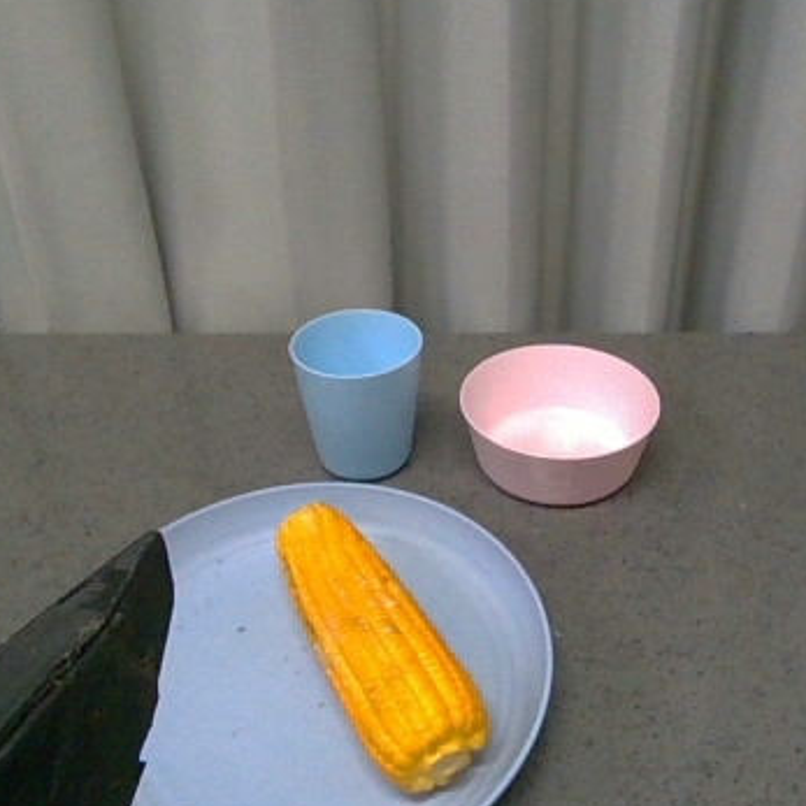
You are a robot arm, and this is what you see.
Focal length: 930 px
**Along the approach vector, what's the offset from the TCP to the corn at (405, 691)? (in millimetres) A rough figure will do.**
Roughly 174 mm.

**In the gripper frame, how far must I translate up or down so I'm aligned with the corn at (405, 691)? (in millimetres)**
Down: 233 mm.

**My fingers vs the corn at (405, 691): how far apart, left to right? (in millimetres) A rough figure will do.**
Left: 29 mm.

